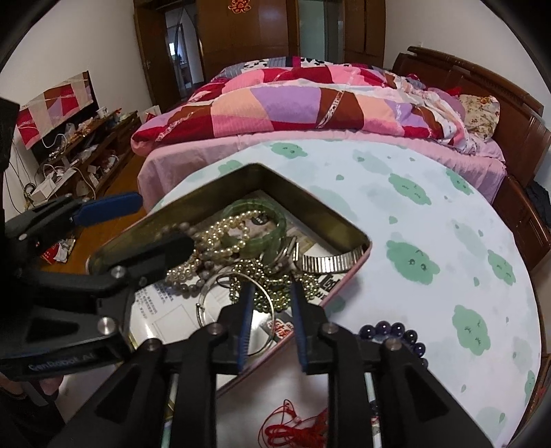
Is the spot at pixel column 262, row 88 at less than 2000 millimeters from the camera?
yes

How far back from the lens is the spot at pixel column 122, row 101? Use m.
In camera coordinates, the spot at pixel column 122, row 101 has a depth of 1.738 meters.

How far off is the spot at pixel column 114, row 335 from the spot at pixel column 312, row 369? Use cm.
A straight line from the spot at pixel column 312, row 369 to the spot at pixel column 114, row 335 would be 7.2 centimeters long.

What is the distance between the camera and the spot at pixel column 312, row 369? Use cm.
From the viewpoint of this photo, the spot at pixel column 312, row 369 is 6.6 centimeters away.

